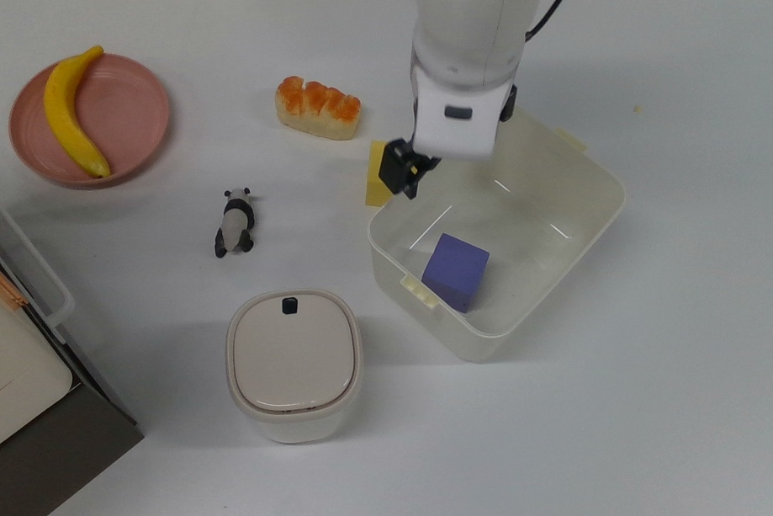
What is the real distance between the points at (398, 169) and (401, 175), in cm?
0.9
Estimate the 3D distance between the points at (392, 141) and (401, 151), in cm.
1.2
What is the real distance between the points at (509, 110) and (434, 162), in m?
0.098
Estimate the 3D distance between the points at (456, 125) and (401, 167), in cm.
11.2
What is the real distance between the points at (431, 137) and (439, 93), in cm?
3.5
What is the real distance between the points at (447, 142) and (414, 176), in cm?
14.8
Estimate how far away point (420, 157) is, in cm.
72.6
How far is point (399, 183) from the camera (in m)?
0.719
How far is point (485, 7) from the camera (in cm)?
49.3
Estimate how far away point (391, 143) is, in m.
0.687
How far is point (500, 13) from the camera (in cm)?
50.0
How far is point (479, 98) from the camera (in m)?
0.584
